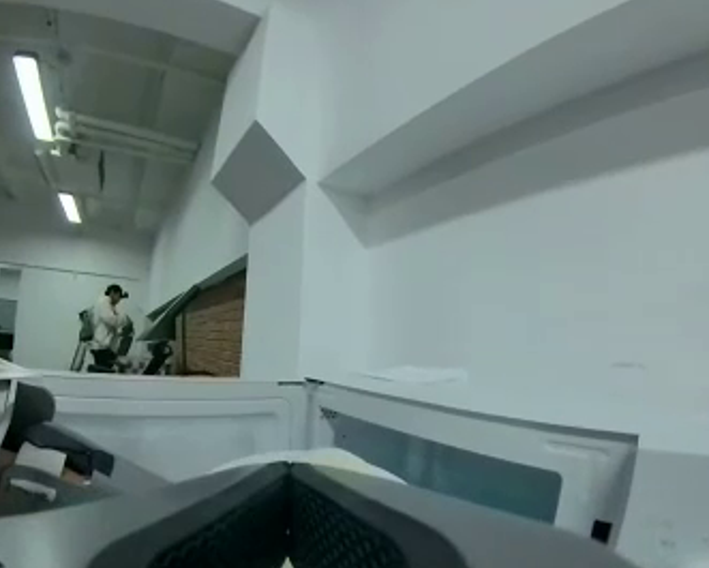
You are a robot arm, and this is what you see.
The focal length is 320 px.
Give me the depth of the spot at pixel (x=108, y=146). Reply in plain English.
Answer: The estimated depth of the spot at pixel (x=108, y=146) from the camera is 257 cm.
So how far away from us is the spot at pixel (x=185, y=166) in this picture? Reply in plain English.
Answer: The camera is separated from the spot at pixel (x=185, y=166) by 320 cm.
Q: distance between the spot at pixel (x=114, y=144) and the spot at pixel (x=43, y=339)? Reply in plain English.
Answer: The estimated distance from the spot at pixel (x=43, y=339) to the spot at pixel (x=114, y=144) is 353 cm.
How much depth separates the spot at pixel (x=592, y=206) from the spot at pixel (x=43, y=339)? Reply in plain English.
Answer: The spot at pixel (x=43, y=339) is farther from the camera than the spot at pixel (x=592, y=206) by 314 cm.
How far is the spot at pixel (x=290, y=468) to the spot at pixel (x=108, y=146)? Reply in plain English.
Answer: As the crow flies, the spot at pixel (x=290, y=468) to the spot at pixel (x=108, y=146) is 376 cm.
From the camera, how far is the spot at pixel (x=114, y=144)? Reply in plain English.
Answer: The spot at pixel (x=114, y=144) is at a depth of 258 cm.
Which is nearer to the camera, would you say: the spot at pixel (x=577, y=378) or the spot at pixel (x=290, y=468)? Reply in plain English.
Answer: Of the spot at pixel (x=577, y=378) and the spot at pixel (x=290, y=468), the one in front from the camera's view is the spot at pixel (x=290, y=468).
